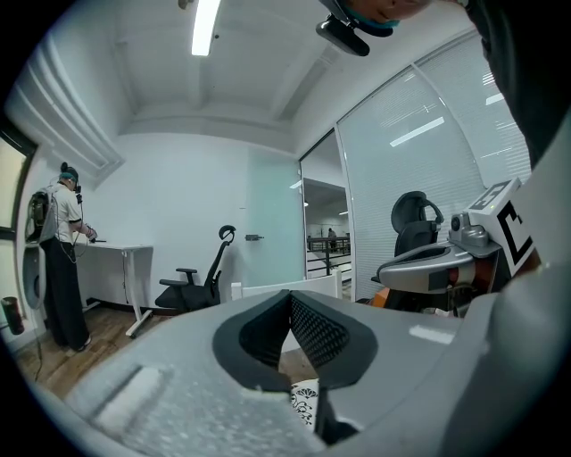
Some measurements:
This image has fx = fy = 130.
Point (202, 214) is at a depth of 1.526 metres.
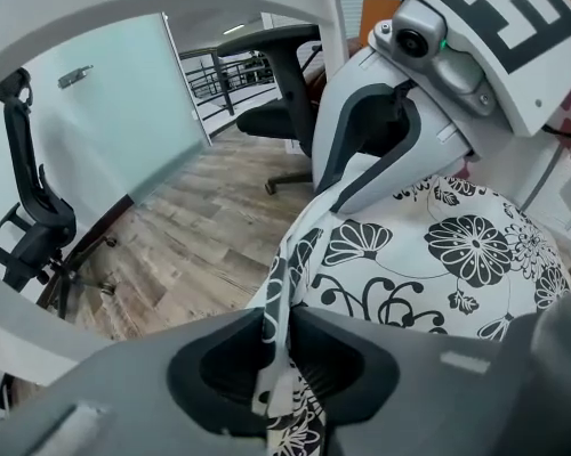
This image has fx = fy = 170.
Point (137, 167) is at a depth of 1.024 metres.
